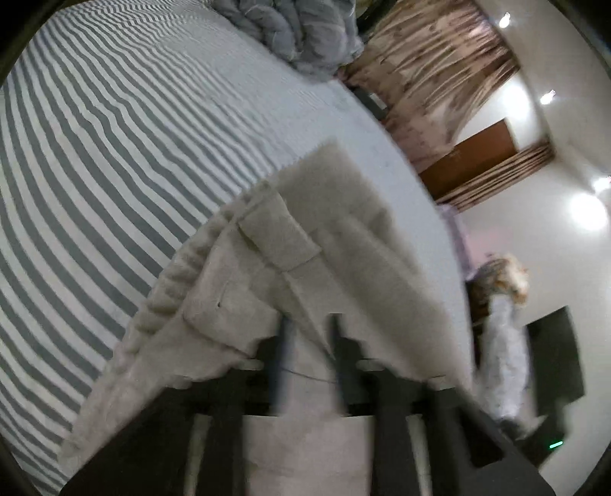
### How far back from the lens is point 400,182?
79.1cm

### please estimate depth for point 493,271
181.7cm

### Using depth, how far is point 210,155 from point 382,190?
47.0cm

